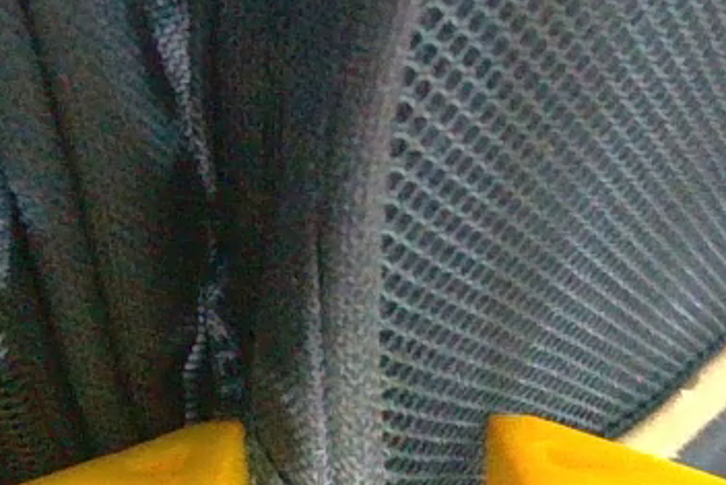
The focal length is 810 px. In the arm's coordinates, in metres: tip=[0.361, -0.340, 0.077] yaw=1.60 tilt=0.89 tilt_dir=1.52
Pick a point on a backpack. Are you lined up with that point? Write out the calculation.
Backpack: pixel (609, 75)
Spot straight below the gripper: (352, 457)
Error right in the picture ≈ 0.030 m
Error up in the picture ≈ 0.040 m
Picture right, in the arm's axes = (cos(yaw), sin(yaw)) = (cos(1.60), sin(1.60)) = (-0.029, 1.000)
Picture up, in the arm's axes = (-sin(yaw), cos(yaw)) = (-1.000, -0.029)
Move = error right × picture right + error up × picture up = 0.030 × (-0.029, 1.000) + 0.040 × (-1.000, -0.029) = (-0.041, 0.029) m
New position = tip + move = (0.361, -0.340) + (-0.041, 0.029) = (0.320, -0.311) m
Distance to move = √((-0.041)² + 0.029²) = 0.050 m
Lined up (within 0.02 m)? 0.050 ≥ 0.02, so no
